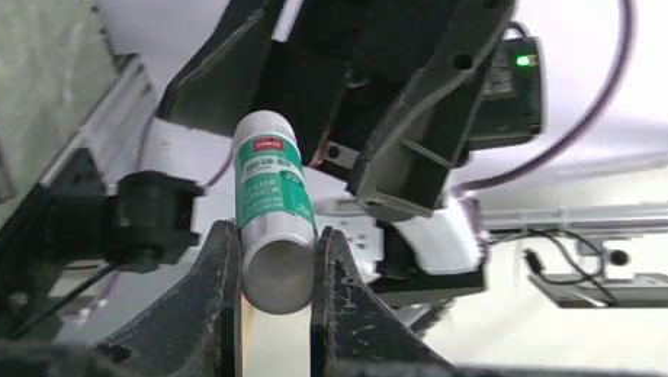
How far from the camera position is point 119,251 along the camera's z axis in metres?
0.555

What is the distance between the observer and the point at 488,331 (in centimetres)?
140.5

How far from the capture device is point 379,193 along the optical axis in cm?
22.9

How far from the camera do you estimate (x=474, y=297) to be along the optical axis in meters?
1.331

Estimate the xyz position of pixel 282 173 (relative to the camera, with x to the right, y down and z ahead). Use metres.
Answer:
(-0.013, -0.004, 0.160)

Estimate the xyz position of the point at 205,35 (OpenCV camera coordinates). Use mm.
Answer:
(-164, -196, 790)

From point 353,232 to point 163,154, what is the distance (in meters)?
0.368

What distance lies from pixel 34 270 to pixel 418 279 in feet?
1.194

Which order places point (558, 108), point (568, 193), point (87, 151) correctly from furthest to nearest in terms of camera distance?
point (568, 193), point (558, 108), point (87, 151)

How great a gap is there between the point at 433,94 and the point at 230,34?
0.262 feet

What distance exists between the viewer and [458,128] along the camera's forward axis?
26.3cm

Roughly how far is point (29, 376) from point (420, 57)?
256mm

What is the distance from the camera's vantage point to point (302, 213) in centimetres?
14.6

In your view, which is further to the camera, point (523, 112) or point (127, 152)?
point (127, 152)

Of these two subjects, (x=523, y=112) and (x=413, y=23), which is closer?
(x=413, y=23)

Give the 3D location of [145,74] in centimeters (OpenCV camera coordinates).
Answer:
(-25.3, -15.4, 83.1)

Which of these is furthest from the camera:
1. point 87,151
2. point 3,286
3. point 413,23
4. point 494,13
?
point 87,151

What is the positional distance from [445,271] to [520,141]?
0.854 ft

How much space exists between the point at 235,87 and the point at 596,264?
0.741 m

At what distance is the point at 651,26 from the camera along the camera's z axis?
31.00 inches

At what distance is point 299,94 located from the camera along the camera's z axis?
28.2cm

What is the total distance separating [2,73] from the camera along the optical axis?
0.554 metres
